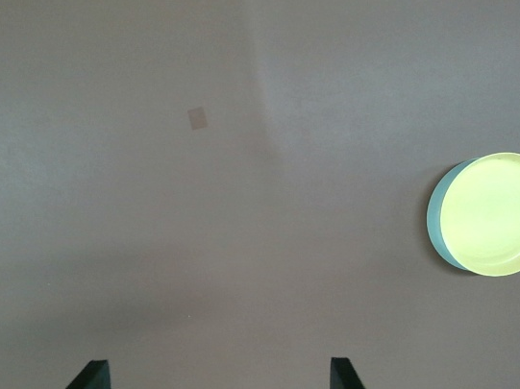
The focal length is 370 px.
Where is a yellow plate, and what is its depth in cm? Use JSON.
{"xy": [495, 208], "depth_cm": 57.1}
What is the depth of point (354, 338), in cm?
60.5
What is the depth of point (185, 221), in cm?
57.0
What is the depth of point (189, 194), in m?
0.565
